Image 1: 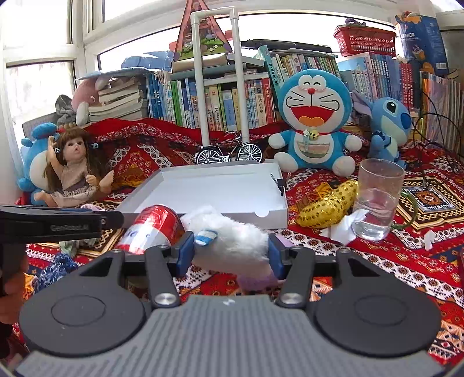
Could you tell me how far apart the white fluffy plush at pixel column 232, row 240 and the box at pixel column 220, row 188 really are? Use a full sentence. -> The Euclidean distance from the white fluffy plush at pixel column 232, row 240 to the box at pixel column 220, row 188 measures 33.0 centimeters.
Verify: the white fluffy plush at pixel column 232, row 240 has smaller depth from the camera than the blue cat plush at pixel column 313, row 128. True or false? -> true
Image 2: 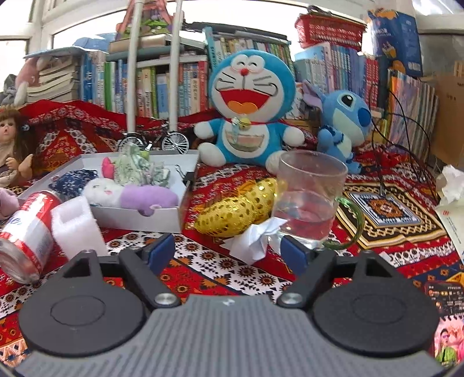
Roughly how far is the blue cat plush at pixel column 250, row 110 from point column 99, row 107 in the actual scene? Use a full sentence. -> From the blue cat plush at pixel column 250, row 110 to point column 99, row 107 it is 38.7 centimeters.
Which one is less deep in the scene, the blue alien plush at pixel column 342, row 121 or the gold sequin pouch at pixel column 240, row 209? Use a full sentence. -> Checking the blue alien plush at pixel column 342, row 121 against the gold sequin pouch at pixel column 240, row 209, the one with less depth is the gold sequin pouch.
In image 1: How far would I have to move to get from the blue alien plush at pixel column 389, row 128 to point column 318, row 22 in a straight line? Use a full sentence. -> As the crow flies, the blue alien plush at pixel column 389, row 128 to point column 318, row 22 is 48.2 centimeters.
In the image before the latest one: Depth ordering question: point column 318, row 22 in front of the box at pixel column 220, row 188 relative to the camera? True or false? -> false
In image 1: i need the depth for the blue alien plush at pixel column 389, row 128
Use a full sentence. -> The z-distance from the camera to the blue alien plush at pixel column 389, row 128 is 41.7 centimeters.
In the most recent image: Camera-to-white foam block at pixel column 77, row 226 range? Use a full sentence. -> In camera coordinates, the white foam block at pixel column 77, row 226 has a depth of 16.5 centimeters.
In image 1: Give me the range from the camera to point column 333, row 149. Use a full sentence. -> The camera is separated from point column 333, row 149 by 45.4 centimeters.
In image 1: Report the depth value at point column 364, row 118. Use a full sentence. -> The camera is separated from point column 364, row 118 by 50.9 centimeters.
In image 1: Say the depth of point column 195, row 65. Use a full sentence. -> Point column 195, row 65 lies at roughly 52.2 centimeters from the camera.
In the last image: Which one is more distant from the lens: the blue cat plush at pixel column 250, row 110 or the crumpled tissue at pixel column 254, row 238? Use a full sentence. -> Of the blue cat plush at pixel column 250, row 110 and the crumpled tissue at pixel column 254, row 238, the one with the larger depth is the blue cat plush.
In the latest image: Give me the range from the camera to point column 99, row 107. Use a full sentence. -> Point column 99, row 107 appears at a camera distance of 46.3 centimeters.
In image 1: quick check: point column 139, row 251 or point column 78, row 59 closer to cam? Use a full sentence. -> Of point column 139, row 251 and point column 78, row 59, the camera is closer to point column 139, row 251.
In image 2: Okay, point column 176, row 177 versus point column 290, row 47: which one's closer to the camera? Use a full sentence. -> Comparing how far point column 176, row 177 and point column 290, row 47 are from the camera, the nearer is point column 176, row 177.
